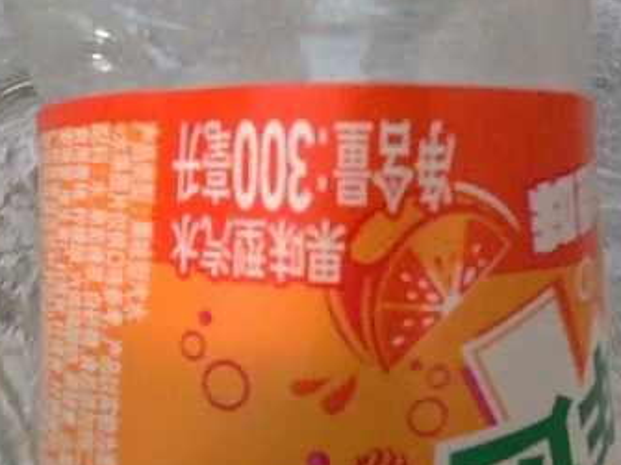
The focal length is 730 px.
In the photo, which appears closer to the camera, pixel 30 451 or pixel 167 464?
pixel 167 464

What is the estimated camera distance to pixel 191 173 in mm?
58

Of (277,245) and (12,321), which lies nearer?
(277,245)

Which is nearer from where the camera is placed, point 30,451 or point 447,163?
point 447,163

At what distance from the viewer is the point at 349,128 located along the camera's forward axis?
56mm

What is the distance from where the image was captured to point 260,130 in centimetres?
5.7

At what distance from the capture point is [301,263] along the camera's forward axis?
55 millimetres

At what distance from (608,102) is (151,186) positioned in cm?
18.1

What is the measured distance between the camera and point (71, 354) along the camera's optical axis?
63mm

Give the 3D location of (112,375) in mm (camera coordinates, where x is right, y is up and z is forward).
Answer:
(-16, -12, 59)

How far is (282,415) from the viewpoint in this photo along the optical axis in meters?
0.054

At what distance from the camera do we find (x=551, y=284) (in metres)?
0.060

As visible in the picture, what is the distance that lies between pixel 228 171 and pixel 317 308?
0.013 m

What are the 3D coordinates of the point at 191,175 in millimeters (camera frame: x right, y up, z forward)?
(-9, 5, 58)

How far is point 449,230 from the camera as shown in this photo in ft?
0.184

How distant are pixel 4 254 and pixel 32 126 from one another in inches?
1.81

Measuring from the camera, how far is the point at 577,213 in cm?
6.3

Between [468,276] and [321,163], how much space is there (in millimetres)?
14

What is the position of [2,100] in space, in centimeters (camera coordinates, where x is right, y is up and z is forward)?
(-11.0, 4.7, 26.2)

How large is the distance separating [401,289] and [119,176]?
0.025 meters
